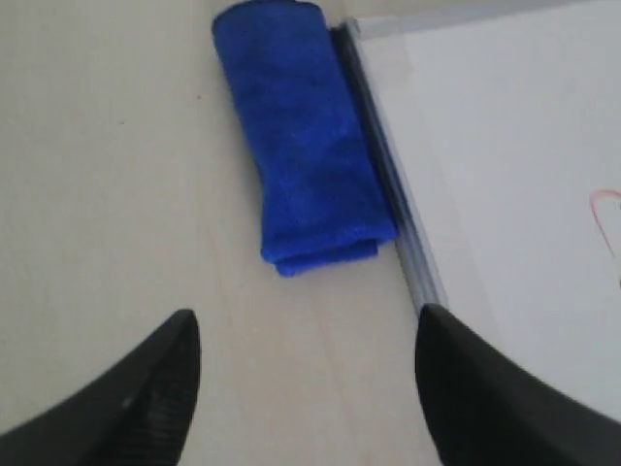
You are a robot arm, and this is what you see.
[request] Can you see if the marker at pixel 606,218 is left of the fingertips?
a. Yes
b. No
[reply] b
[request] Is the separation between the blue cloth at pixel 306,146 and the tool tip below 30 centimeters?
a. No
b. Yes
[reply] b
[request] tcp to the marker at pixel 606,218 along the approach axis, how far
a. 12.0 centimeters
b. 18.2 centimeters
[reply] b
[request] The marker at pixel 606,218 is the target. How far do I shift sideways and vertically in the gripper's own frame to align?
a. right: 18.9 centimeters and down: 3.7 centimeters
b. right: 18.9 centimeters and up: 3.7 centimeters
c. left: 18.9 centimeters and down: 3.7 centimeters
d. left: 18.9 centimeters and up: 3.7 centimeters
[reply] a
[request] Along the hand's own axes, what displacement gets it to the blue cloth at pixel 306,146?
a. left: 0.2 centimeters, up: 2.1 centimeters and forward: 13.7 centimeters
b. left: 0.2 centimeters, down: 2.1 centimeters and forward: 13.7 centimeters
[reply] a
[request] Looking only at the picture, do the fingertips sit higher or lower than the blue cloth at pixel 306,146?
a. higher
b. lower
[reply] b
